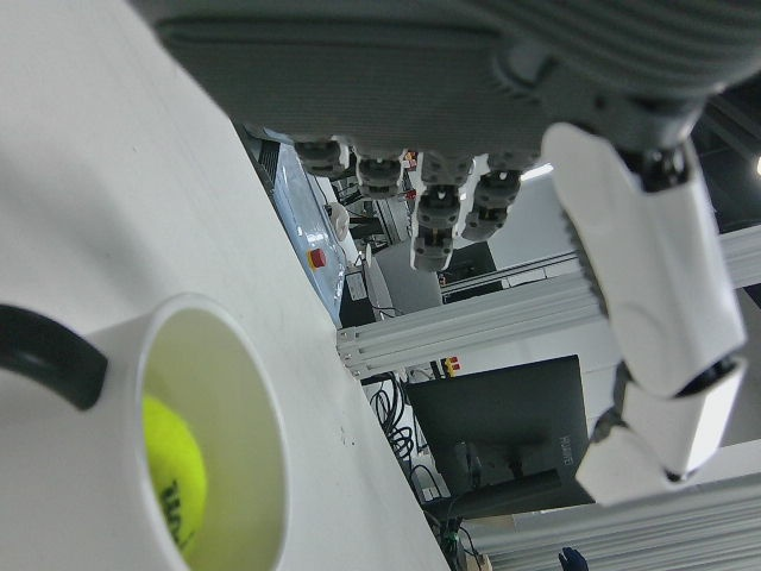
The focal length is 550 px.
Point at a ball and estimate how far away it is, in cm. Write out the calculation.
Position in the image: (173, 477)
Edge pixels: (162, 402), (193, 538)
Apparent span = sqrt((193 - 162)^2 + (538 - 402)^2) = 139 px
Real span ≈ 5.2 cm
Depth = focal length * real span / apparent span = 550 * 5.2 / 139 = 20.6 cm
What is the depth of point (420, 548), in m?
0.86
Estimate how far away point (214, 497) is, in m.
0.23
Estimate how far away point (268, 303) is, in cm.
49.2
